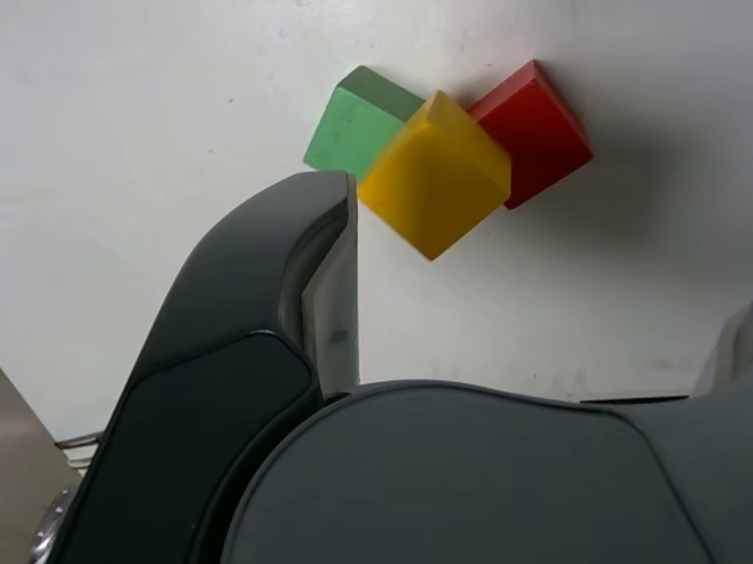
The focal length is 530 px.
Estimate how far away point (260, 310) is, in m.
0.080
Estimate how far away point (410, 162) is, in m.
0.183
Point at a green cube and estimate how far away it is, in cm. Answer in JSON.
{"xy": [370, 107], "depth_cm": 21.6}
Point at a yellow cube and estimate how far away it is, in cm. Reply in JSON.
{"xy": [441, 176], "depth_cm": 18.2}
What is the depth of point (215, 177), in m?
0.304
